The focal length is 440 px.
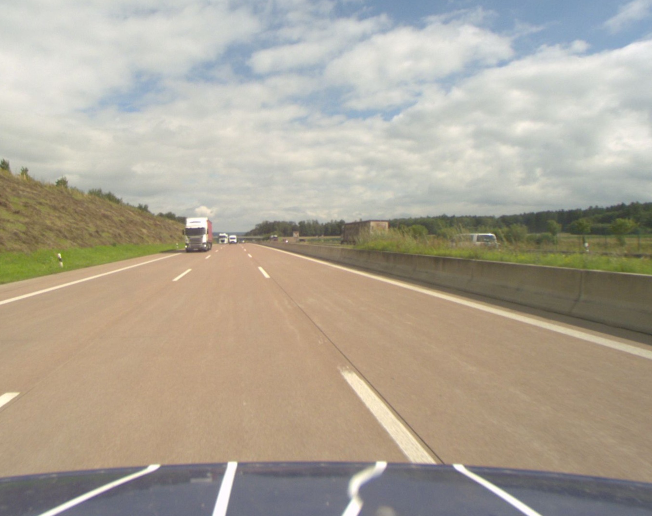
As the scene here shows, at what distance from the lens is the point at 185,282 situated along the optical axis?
15787 millimetres

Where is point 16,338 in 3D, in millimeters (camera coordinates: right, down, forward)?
(-5454, 1444, 6859)

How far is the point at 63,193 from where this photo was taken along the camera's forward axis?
57.4 metres

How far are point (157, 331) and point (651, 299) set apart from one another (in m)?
7.65

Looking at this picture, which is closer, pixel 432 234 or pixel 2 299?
pixel 2 299

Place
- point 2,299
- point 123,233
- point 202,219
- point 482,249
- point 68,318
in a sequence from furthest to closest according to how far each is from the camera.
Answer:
point 123,233, point 202,219, point 482,249, point 2,299, point 68,318

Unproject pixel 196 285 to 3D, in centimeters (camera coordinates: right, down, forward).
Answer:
(-462, 97, 1484)

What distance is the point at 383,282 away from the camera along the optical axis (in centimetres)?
1537

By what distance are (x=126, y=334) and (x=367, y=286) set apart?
849 centimetres

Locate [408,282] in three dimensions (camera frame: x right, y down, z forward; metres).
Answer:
(2.48, 0.77, 15.46)

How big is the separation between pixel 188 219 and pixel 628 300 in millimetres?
47858

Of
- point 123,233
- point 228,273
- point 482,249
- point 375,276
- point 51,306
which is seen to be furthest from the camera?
point 123,233

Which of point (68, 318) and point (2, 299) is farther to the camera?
point (2, 299)

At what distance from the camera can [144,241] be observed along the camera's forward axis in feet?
217

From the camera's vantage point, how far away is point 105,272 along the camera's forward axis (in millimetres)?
21163

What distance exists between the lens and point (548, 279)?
9570 mm

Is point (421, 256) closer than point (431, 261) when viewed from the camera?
No

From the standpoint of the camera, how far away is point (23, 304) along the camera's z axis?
35.0ft

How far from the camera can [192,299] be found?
1153 centimetres

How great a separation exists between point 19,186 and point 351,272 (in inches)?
1676

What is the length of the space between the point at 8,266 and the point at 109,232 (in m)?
32.2

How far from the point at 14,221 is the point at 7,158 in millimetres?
29206

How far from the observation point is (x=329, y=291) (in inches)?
521
